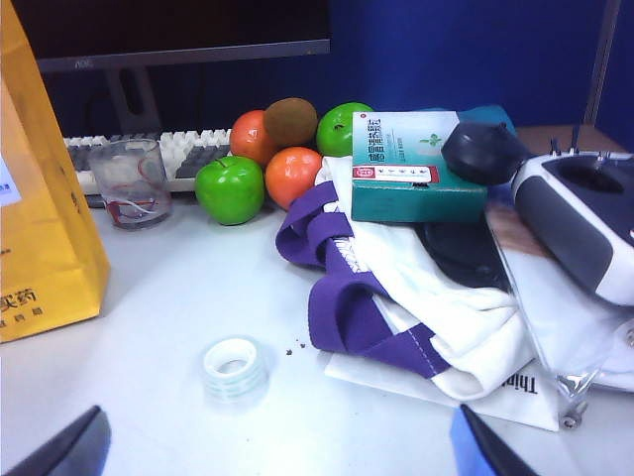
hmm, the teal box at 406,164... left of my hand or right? Right.
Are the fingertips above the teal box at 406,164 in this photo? No.
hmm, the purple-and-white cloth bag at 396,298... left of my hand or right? Right.
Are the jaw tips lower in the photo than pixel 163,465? No.
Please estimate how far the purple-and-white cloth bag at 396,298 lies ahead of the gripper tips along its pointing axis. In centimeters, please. 17.9 centimeters.
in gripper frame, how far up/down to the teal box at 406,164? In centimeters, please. 6.7 centimeters down.
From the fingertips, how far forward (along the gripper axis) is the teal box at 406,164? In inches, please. 11.9 inches.
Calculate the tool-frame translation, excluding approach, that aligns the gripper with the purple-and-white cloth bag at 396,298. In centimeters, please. 5.6 centimeters to the right, 11.6 centimeters down.
